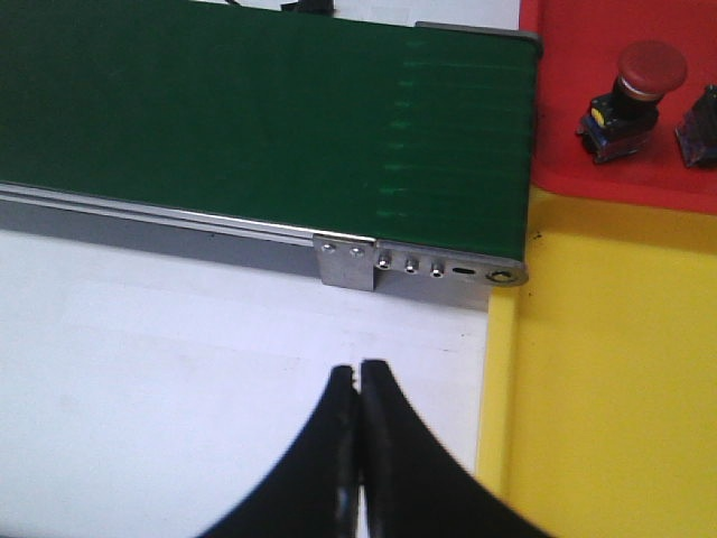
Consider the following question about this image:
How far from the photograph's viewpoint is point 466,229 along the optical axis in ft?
0.937

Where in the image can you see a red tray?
[626,179]

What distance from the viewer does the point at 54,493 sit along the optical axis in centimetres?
30.7

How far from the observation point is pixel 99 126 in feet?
1.047

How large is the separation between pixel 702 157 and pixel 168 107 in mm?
334

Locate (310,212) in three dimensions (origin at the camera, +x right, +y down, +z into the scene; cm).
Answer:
(-2.3, -2.3, 29.3)

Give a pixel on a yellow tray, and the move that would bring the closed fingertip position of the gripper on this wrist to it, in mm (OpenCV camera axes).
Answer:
[606, 381], offset (141, 40, 201)

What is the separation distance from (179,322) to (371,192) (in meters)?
0.148

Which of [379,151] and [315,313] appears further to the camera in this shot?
[315,313]

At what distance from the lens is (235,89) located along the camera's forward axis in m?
0.327

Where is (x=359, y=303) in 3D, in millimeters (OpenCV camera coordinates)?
(3, 29, 346)

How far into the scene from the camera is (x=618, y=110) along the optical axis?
33.8 cm

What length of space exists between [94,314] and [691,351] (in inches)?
14.21

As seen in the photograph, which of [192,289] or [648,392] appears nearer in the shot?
[648,392]

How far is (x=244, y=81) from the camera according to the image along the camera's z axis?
0.329 metres

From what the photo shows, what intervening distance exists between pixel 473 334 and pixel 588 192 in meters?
0.110

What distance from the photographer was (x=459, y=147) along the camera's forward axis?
30.6 centimetres

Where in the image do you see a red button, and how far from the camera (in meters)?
(633,94), 0.318 meters

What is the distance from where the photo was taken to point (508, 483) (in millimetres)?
293

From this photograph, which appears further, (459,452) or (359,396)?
(459,452)
